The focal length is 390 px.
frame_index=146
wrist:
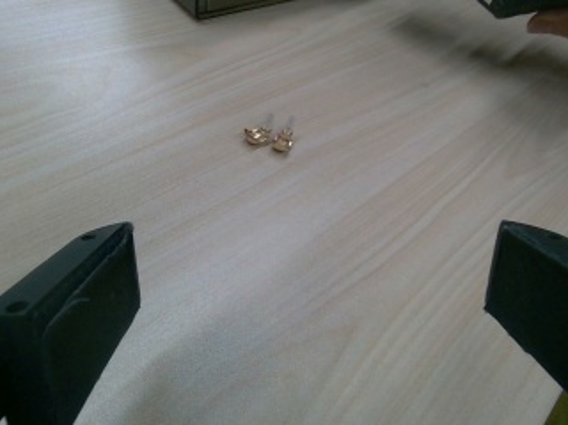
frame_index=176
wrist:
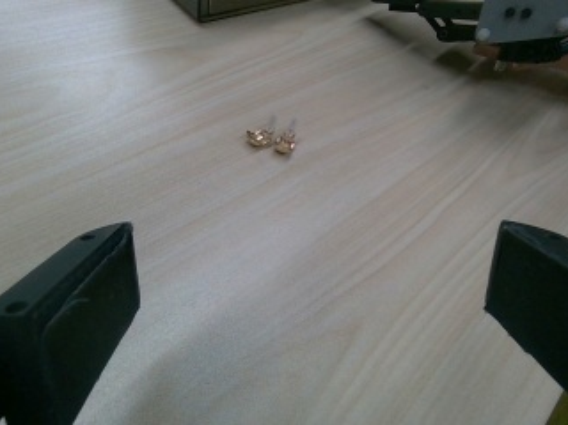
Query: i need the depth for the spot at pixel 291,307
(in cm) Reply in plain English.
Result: The depth is 14.9 cm.
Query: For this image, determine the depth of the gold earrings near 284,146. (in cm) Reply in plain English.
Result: It's about 19.4 cm away.
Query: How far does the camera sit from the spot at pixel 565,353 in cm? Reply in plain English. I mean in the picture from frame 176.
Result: Roughly 7.2 cm.
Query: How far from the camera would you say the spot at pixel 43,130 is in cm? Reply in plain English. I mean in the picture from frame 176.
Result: It's about 17.4 cm away.
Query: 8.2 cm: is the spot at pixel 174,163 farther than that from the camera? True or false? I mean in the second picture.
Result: true
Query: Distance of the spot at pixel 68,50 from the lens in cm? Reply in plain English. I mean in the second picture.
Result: Roughly 20.9 cm.
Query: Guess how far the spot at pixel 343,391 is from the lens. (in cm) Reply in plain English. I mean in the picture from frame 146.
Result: It's roughly 13.4 cm from the lens.
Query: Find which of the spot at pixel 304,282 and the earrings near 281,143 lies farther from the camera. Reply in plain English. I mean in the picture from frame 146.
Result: The earrings near 281,143 is more distant.
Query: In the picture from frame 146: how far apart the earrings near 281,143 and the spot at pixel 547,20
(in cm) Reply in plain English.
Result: Straight line: 20.0 cm.
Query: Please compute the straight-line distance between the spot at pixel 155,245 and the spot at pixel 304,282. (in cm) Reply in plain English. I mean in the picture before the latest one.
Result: Estimated: 6.1 cm.
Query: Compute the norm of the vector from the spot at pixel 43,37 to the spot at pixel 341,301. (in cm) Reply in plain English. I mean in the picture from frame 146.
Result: That's roughly 21.2 cm.
